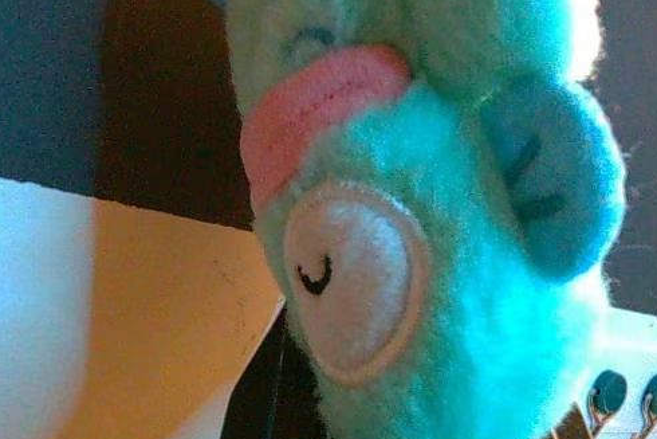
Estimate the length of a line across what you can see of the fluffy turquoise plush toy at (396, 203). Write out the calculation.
Physical size ≈ 4.1 cm
Edge pixels: (255, 226), (624, 166)
Size in pixels = sqrt((624 - 255)^2 + (226 - 166)^2) = 374 px
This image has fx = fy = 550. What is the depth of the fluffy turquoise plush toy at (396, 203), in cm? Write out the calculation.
Distance = focal length * physical size / size in pixels = 550 * 4.1 / 374 = 6.0 cm
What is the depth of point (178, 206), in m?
0.11
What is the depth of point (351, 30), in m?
0.07
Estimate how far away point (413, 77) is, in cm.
6.3
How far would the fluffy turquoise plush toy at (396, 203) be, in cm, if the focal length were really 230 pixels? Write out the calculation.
Distance = focal length * physical size / size in pixels = 230 * 4.1 / 374 = 2.5 cm
